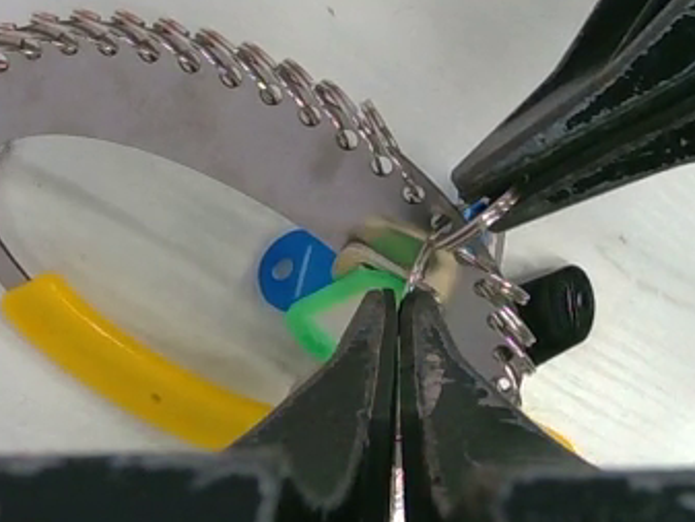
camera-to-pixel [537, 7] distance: 0.23 m
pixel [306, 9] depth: 0.21 m
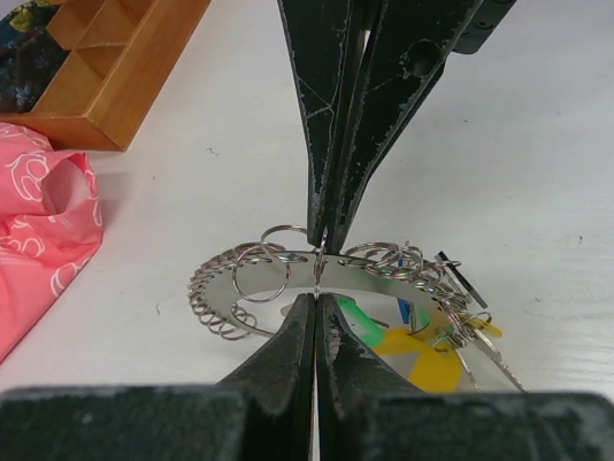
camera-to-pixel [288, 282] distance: 0.17 m
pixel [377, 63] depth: 0.10 m
